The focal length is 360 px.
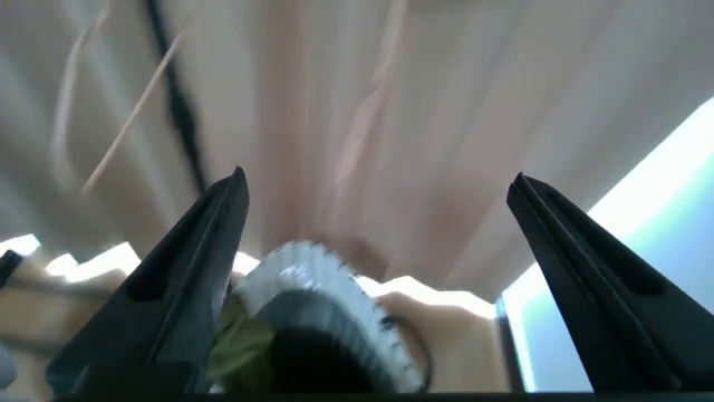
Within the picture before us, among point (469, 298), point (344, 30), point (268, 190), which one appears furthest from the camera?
point (469, 298)

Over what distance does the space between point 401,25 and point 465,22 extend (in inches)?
4.19

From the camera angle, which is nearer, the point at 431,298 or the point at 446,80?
the point at 446,80

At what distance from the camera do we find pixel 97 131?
71.0 centimetres

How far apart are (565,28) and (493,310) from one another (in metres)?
0.909

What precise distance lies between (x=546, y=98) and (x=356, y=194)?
47.6 centimetres

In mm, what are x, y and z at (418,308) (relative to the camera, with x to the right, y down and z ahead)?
(219, 360, 1223)

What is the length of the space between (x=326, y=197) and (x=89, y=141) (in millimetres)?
525

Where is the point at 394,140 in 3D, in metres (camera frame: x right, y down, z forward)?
(0.089, -0.136, 0.800)

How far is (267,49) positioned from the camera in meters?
0.604

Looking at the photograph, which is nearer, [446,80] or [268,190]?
[446,80]

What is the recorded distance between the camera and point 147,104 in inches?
27.00

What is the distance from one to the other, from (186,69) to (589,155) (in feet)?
2.722

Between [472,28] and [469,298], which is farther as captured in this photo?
[469,298]

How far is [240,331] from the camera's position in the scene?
0.615m

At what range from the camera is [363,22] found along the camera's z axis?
583 millimetres

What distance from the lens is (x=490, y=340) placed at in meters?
1.178

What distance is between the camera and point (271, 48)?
1.984 feet

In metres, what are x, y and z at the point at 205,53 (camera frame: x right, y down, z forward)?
(-0.248, -0.249, 0.604)

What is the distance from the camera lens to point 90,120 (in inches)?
27.01

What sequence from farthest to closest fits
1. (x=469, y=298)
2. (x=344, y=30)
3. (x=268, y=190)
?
1. (x=469, y=298)
2. (x=268, y=190)
3. (x=344, y=30)

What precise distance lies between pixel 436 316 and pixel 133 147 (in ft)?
3.293

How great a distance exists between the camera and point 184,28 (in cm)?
56.8
